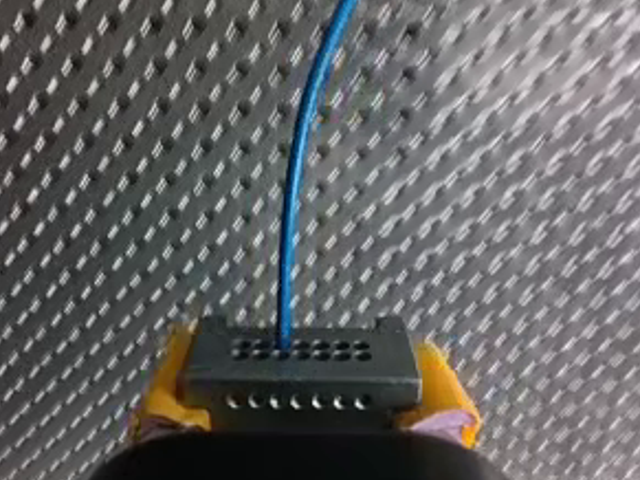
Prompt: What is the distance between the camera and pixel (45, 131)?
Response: 334 mm

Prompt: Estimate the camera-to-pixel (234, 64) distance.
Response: 321 mm

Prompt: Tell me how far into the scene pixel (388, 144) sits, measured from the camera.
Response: 338 mm

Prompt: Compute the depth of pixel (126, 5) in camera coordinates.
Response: 308 mm

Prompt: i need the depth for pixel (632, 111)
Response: 331 mm

